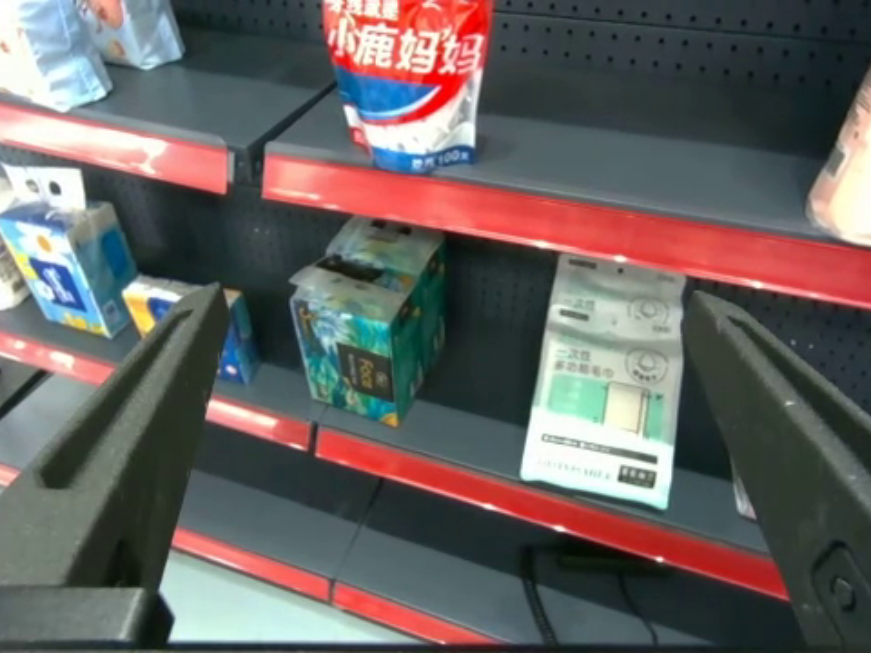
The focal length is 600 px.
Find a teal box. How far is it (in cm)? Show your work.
Position in the image: (66, 243)
Endpoints: (50, 207), (113, 334)
Span in the image = √((113 - 50)² + (334 - 207)²) = 142 px
True span ≈ 18.9 cm
Depth = focal length × true span / span in the image = 600 × 18.9 / 142 = 79.9 cm
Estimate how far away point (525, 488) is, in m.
0.696
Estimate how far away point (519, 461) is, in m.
0.728
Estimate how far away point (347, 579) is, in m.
0.945
